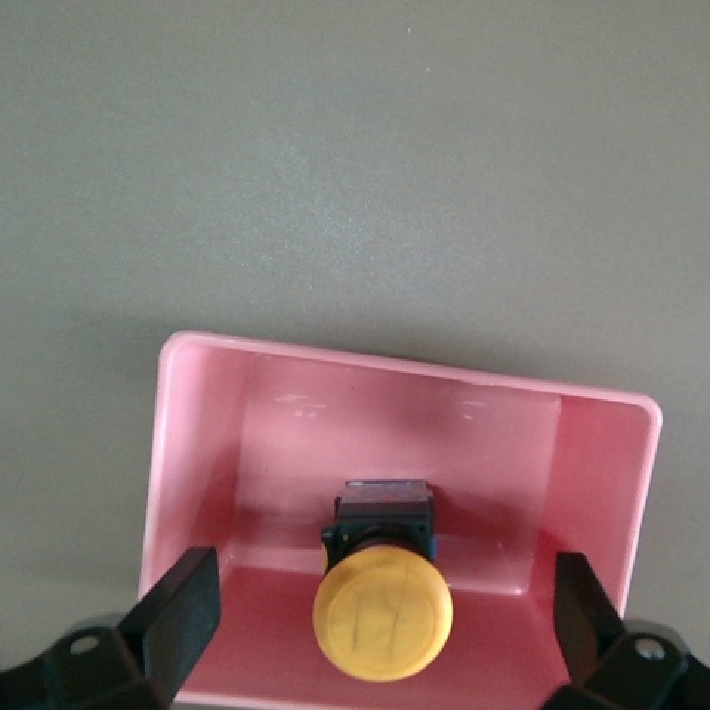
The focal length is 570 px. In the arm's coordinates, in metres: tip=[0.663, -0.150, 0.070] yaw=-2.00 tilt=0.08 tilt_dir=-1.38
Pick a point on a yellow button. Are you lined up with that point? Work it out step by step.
Yellow button: at (383, 621)
Going straight down, the gripper lands at: (392, 565)
Error right in the picture ≈ -0.002 m
Error up in the picture ≈ -0.012 m
Picture right, in the arm's axes = (cos(yaw), sin(yaw)) = (cos(-2.00), sin(-2.00)) = (-0.416, -0.909)
Picture up, in the arm's axes = (-sin(yaw), cos(yaw)) = (0.909, -0.416)
Move = error right × picture right + error up × picture up = -0.002 × (-0.416, -0.909) + (-0.012) × (0.909, -0.416) = (-0.010, 0.007) m
Target = tip + move = (0.663, -0.150) + (-0.010, 0.007) = (0.653, -0.143) m
Distance to move = √((-0.010)² + 0.007²) = 0.012 m
Lined up (within 0.02 m)? 0.012 < 0.02, so yes
